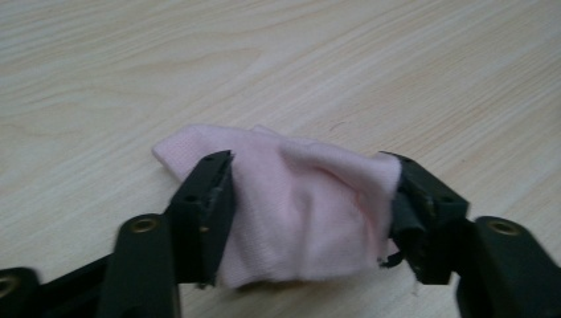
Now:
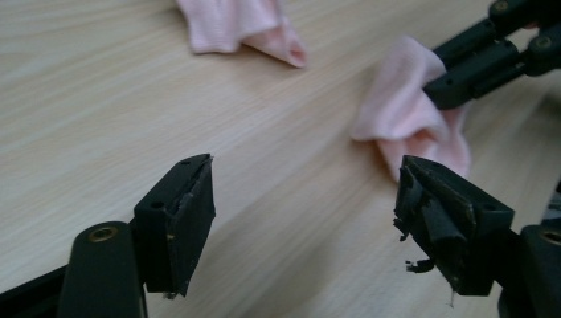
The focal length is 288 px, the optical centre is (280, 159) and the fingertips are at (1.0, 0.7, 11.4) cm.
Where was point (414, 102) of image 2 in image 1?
out of view
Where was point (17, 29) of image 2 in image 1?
[246, 24]
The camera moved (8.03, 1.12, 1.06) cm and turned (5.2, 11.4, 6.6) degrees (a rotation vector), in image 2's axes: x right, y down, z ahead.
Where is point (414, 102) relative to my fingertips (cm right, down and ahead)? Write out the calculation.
Match in image 1: out of view, so can't triangulate
Depth by eye: about 14.3 cm
Right of the camera = (x - centre x) * depth / focal length = (414 - 280) * 14.3 / 288 = 6.7 cm
Down from the camera = (y - centre y) * depth / focal length = (102 - 159) * 14.3 / 288 = -2.8 cm
From the fingertips = (right, down, depth) - fingertips = (6.7, -2.8, 14.3) - (1.0, 0.7, 11.4) = (5.7, -3.5, 2.9) cm
If I closed now, would that point be between the fingertips? no
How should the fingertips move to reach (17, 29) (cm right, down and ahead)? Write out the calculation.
Match in image 1: (246, 24)
Lens distortion: small
Corrected for the turn = (246, 24) rotated by (-5.2, -11.4, -6.6) degrees = (174, 57)
Shift in x = 174 - 17 = 157 px
Pixels from centre = 174 - 280 = -106 px
Depth = (focal length * move right - pixels from centre * move ahead) / shift = (288 * 8.03 - (-106) * 1.06) / 157 = (2312.64 - (-112.36)) / 157 = 2425 / 157 = 15.4 cm
Right of the camera = (x - centre x) * depth / focal length = (17 - 280) * 15.4 / 288 = -14.1 cm
Down from the camera = (y - centre y) * depth / focal length = (29 - 159) * 15.4 / 288 = -7.0 cm
From the fingertips = (right, down, depth) - fingertips = (-14.1, -7.0, 15.4) - (1.0, 0.7, 11.4) = (-15.1, -7.7, 4.0) cm
If I closed now, would that point be between the fingertips? no
